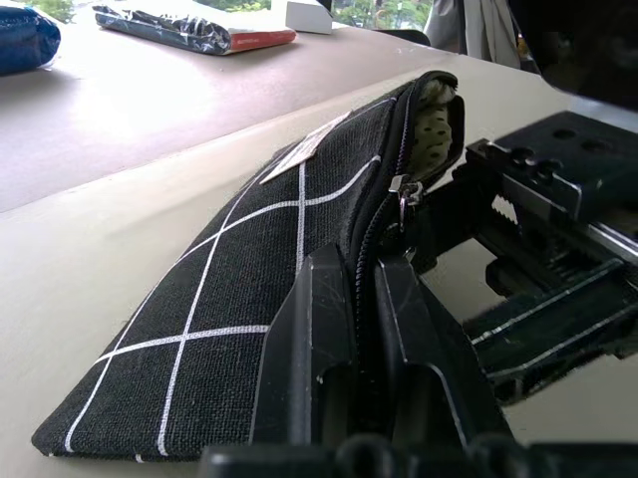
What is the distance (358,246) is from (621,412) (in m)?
0.140

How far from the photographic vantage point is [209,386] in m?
0.097

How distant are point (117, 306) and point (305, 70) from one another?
14.68 inches

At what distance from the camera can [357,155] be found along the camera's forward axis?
12.4 cm

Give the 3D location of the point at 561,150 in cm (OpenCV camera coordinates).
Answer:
(7.2, -2.7, 11.6)

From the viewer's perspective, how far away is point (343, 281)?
7.7 cm

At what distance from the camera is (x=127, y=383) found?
110mm

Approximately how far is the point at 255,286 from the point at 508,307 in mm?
65

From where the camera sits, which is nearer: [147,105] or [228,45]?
[147,105]

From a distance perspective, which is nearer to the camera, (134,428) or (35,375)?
(134,428)

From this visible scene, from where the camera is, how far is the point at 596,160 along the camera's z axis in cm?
10.8

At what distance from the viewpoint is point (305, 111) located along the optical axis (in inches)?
13.74

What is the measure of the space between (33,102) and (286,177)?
0.275 metres

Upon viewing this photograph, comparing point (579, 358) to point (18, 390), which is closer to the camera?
point (579, 358)

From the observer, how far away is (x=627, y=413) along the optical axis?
0.151 metres

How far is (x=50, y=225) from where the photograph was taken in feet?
0.623

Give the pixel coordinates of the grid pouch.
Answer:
(249, 299)

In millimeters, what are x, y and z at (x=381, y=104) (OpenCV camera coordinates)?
(22, -48, 138)
